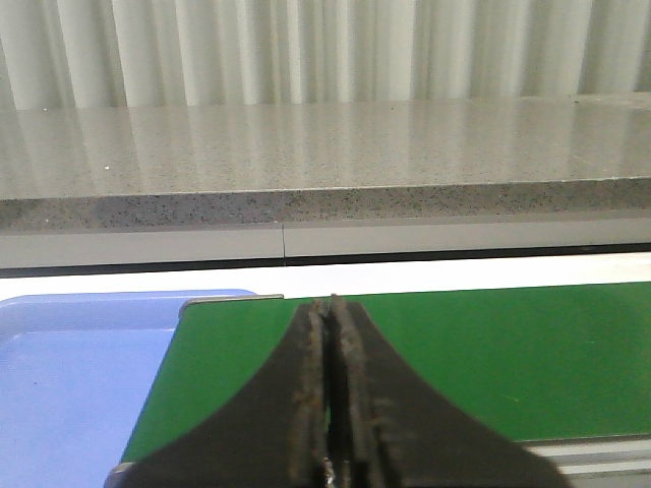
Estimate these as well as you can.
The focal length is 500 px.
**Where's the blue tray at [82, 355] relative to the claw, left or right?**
left

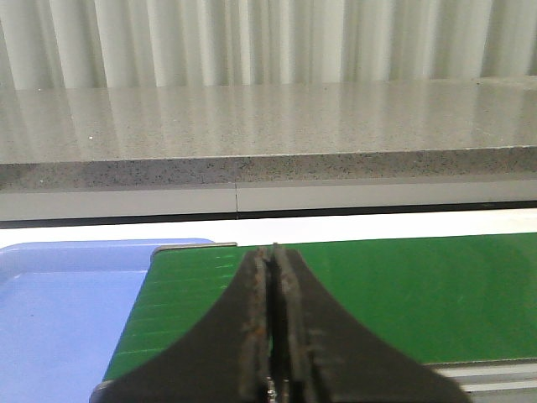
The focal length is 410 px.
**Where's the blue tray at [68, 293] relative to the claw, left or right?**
left

